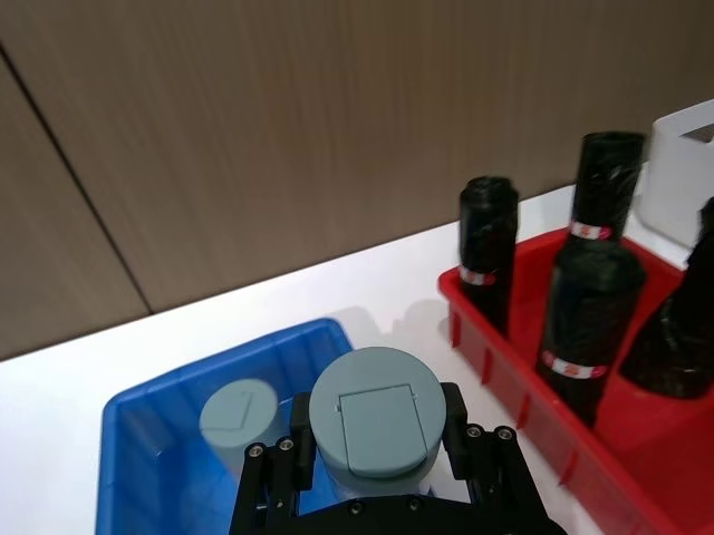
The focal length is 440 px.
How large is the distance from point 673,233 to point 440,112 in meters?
0.29

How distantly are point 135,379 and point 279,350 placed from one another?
17.6cm

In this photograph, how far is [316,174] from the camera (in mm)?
469

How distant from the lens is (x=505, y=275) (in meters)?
0.33

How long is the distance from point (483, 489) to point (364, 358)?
62 millimetres

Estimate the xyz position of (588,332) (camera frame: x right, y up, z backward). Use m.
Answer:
(0.123, -0.038, -0.235)

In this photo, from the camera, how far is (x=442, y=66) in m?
0.45

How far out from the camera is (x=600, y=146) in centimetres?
33.0

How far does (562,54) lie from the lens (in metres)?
0.49

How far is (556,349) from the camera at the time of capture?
257 mm

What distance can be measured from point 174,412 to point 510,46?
478 mm

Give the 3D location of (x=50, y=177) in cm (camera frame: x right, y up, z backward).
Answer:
(-27.0, 7.3, -38.1)

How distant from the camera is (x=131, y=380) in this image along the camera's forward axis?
0.41m

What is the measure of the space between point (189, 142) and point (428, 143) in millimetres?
255

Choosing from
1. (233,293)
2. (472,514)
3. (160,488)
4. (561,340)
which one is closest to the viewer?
(472,514)

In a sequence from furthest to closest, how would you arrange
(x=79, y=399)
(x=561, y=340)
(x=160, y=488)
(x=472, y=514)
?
(x=79, y=399), (x=160, y=488), (x=561, y=340), (x=472, y=514)

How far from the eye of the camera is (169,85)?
1.235 ft

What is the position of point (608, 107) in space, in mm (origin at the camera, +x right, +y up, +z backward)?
(321, 198, -561)

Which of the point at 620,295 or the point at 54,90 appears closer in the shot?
the point at 620,295

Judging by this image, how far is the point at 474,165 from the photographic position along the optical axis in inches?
21.14

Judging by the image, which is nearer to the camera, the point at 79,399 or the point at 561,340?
the point at 561,340

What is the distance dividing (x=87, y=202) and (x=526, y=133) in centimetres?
48.7

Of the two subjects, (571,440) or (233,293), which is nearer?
(571,440)
